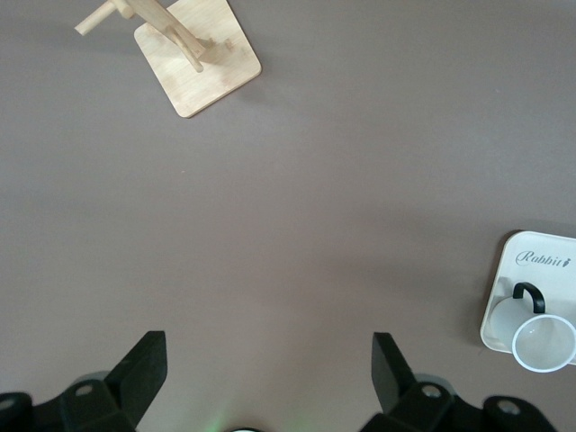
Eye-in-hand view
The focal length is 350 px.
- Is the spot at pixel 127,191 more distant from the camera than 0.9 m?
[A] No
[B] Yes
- [A] No
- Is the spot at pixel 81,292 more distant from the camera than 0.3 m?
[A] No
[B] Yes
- [B] Yes
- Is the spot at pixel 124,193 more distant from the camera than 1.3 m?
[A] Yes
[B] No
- [B] No
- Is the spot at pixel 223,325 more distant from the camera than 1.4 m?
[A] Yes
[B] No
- [B] No
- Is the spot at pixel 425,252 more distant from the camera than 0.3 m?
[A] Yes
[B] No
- [A] Yes
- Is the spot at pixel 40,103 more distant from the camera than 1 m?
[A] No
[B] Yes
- [A] No
